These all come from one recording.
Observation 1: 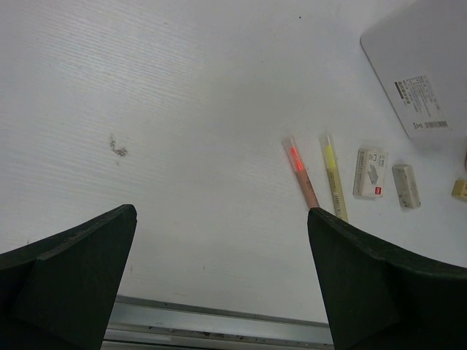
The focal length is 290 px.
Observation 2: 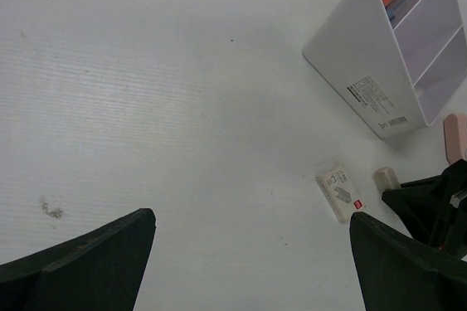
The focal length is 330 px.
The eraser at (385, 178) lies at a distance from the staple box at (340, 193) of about 2.2 inches.
